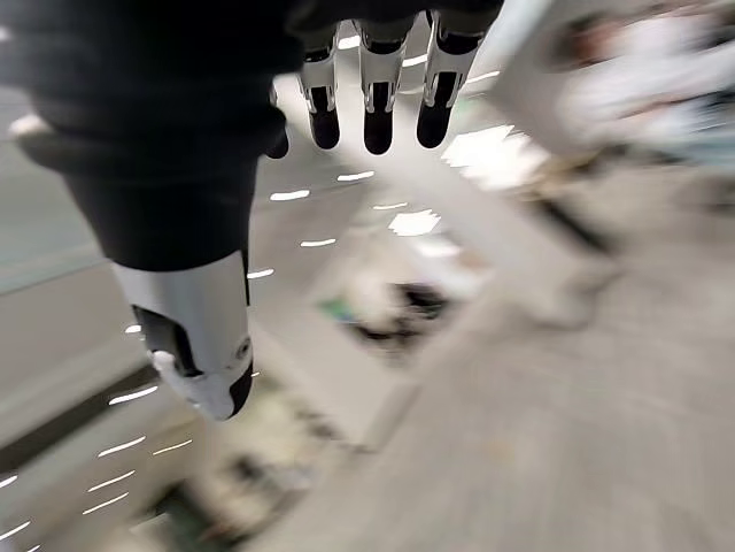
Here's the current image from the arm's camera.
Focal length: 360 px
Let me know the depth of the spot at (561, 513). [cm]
108.9 centimetres.
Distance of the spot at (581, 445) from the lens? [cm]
123.9 centimetres.
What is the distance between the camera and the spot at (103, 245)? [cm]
6.9 centimetres.
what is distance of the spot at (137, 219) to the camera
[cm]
6.2 centimetres.
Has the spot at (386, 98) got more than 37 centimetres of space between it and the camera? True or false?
False.
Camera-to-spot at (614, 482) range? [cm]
102.2 centimetres.
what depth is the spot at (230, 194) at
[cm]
6.6 centimetres.
